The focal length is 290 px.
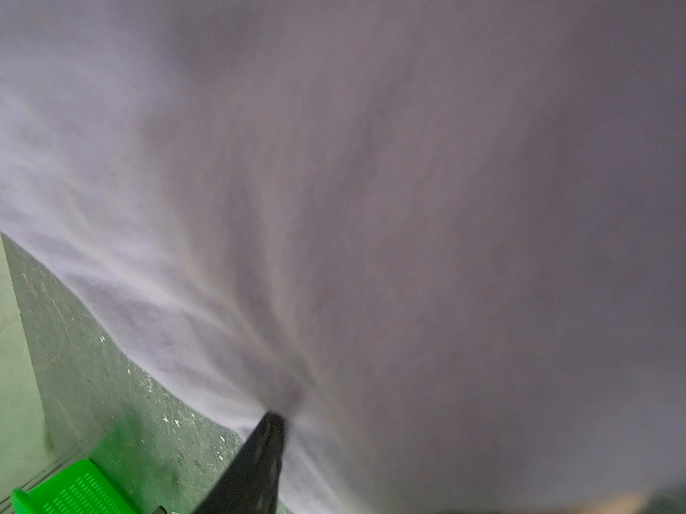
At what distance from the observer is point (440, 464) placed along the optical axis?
0.068 meters

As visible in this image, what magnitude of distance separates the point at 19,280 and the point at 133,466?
0.333m

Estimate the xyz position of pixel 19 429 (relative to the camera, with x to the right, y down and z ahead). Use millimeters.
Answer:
(-696, 349, 622)

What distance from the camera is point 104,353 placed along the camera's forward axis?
390 millimetres

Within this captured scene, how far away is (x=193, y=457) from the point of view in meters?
0.378

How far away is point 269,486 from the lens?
7.8 centimetres

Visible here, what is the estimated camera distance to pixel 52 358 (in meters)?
0.481

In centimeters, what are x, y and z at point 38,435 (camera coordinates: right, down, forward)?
(-70.7, 39.0, 67.0)

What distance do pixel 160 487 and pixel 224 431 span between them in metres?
0.278

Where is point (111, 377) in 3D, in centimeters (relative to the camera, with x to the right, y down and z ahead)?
(-32.4, 15.9, 40.6)

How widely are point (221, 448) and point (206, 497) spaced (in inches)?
13.38

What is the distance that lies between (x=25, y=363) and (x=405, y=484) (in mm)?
807

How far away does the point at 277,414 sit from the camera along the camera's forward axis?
0.089 meters

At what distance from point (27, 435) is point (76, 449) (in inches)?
5.67

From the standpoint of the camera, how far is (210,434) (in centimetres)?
33.8

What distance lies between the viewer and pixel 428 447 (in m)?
0.070

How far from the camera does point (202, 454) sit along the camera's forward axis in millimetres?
365
